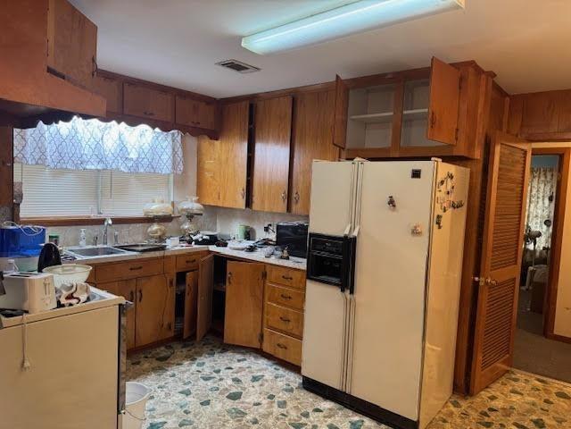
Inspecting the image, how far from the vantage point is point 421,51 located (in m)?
2.57

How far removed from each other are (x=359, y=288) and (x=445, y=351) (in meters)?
0.77

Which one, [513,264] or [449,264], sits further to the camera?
[513,264]

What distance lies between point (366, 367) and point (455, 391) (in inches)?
34.2

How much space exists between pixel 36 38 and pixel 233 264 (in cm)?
233

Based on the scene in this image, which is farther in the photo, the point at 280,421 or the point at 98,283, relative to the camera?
the point at 98,283

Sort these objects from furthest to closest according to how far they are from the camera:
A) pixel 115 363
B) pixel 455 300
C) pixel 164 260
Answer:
1. pixel 164 260
2. pixel 455 300
3. pixel 115 363

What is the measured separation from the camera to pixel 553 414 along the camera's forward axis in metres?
2.85

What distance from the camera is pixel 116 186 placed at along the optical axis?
3957mm

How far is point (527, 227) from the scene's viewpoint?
21.4 ft

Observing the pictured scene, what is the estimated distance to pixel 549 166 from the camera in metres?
6.85

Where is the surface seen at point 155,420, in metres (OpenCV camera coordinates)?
(-0.81, 1.29, 2.55)

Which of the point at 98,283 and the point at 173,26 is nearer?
the point at 173,26

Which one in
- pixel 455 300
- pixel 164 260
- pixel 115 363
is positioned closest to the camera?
pixel 115 363

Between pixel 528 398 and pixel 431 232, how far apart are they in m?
1.70

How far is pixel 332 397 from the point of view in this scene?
2.91 metres

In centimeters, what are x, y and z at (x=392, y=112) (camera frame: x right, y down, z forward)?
(83, -80, 318)

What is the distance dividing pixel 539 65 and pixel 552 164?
504cm

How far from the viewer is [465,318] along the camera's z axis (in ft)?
9.84

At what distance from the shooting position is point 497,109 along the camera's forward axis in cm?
320

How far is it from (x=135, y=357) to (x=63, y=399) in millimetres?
1790

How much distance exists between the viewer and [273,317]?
3424 millimetres

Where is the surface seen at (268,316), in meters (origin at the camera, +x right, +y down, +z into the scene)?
(-0.15, 0.87, 3.46)
